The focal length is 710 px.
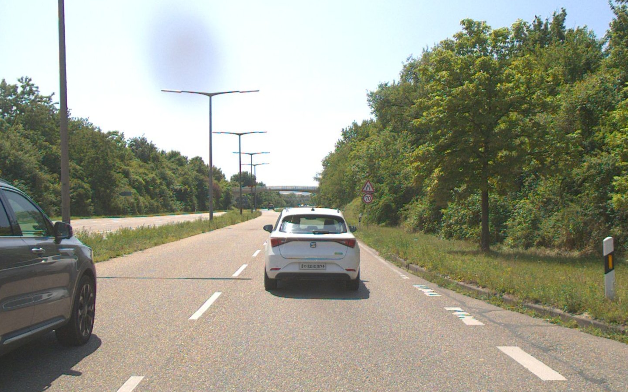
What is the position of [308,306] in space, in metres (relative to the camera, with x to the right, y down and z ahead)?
(-0.07, 1.61, 10.73)

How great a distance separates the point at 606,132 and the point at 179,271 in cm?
1490

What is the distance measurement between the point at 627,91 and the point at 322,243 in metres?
7.69

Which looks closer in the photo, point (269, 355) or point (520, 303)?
point (269, 355)

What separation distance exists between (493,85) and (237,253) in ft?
30.5

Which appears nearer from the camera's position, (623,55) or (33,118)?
(623,55)

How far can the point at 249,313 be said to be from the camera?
10174 millimetres

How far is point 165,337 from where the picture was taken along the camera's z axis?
8.11m

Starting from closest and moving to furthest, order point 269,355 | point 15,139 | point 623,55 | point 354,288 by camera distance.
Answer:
point 269,355 → point 354,288 → point 623,55 → point 15,139

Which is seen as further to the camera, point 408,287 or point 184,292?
point 408,287

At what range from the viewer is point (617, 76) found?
26.3 meters

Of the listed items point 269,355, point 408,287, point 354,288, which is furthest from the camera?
point 408,287

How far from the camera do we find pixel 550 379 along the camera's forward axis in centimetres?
633

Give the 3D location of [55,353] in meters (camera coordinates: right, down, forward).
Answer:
(-2.49, 1.45, 6.80)

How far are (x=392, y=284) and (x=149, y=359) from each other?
303 inches

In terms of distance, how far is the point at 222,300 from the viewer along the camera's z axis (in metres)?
11.5

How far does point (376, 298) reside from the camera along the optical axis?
11.8 m

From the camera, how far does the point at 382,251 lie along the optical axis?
23195 mm

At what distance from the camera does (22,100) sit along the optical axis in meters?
79.3

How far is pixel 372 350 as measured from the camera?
753 cm

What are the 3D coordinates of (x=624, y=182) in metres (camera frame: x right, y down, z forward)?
(6.76, -0.28, 15.41)

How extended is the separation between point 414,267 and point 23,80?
73.4 meters

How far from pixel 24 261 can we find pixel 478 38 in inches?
736
